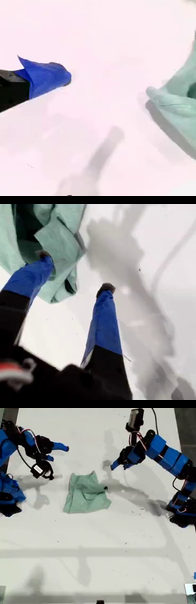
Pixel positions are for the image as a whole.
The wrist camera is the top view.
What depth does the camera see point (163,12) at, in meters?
Roughly 0.213 meters.
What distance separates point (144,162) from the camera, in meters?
It's roughly 0.176 meters from the lens.
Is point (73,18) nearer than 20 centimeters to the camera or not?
no
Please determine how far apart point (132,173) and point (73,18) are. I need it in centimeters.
Straight line: 19.6 centimeters.
